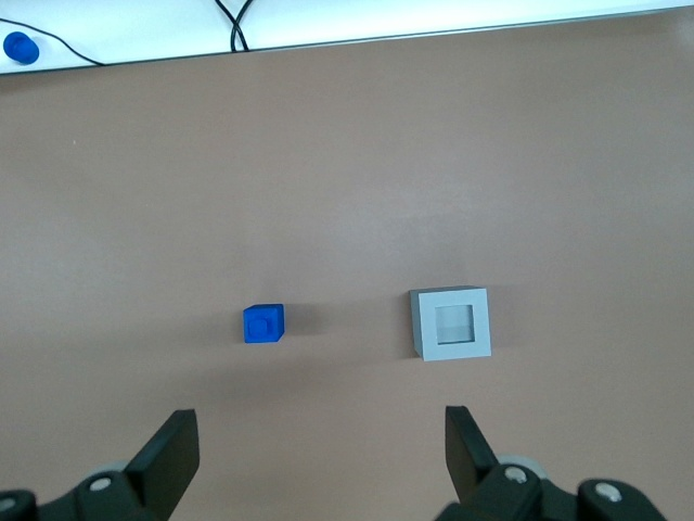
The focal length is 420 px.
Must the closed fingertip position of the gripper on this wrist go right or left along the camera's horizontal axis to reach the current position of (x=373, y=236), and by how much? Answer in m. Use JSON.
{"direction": "right", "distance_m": 0.042}

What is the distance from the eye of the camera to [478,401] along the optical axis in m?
0.63

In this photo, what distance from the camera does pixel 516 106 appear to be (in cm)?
62.9

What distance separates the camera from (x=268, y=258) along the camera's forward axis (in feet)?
2.06

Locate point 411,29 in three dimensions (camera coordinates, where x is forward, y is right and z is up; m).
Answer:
(0.626, 0.090, 0.349)

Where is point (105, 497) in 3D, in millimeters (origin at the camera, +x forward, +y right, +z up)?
(90, -54, -52)

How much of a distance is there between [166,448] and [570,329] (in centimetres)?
64.6

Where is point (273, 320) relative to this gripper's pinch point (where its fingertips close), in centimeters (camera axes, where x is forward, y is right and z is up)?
(40.2, -9.4, -2.6)

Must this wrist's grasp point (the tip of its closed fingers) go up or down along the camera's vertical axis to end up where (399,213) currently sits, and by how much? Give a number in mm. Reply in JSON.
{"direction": "up", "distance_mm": 125}

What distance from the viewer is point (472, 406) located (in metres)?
0.63

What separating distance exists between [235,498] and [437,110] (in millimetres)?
662

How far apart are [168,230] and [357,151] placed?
307 mm

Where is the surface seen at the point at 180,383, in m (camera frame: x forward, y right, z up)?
(0.627, -0.258, -0.185)

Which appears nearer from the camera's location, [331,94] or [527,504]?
[527,504]

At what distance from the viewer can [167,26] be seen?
0.62m

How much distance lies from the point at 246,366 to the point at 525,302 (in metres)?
0.43

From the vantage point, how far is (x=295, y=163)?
0.63 metres

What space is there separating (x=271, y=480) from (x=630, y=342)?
1.919ft

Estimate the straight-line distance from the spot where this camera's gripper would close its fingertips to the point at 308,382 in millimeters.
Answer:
494

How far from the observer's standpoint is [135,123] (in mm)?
625

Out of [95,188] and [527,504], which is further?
[95,188]

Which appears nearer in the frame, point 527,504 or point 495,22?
point 527,504

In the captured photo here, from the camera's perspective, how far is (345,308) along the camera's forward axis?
629 mm

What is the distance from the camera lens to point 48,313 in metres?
0.62

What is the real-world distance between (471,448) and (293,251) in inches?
21.00
